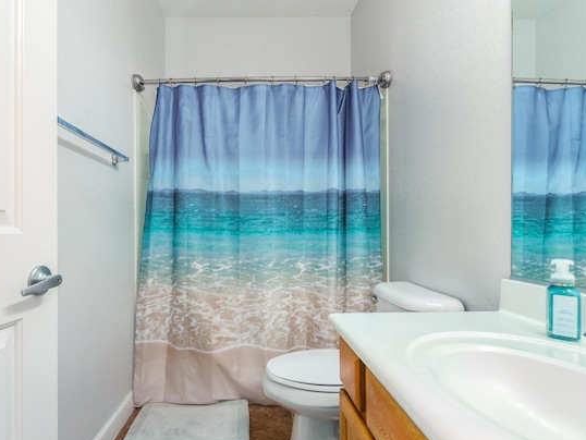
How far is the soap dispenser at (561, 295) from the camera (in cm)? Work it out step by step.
Edges: (563, 259), (563, 340)
True size: about 17.6 cm
Size in pixels = 340 - 259 = 81 px
Focal length: about 300 px
Depth = focal length * true size / size in pixels = 300 * 17.6 / 81 = 65.2 cm
